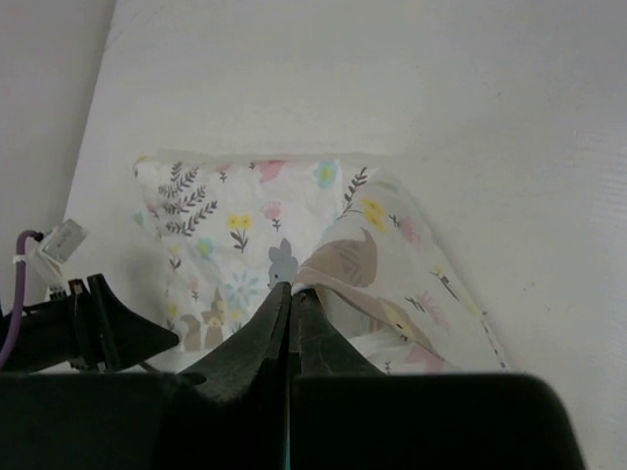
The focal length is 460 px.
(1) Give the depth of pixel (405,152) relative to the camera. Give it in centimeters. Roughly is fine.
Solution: 37
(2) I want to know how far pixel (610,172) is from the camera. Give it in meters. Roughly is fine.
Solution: 0.28
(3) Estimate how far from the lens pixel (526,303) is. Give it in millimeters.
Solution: 302
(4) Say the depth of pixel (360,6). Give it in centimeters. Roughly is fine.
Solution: 42
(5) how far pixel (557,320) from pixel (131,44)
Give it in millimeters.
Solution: 677
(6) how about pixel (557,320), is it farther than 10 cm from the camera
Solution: yes
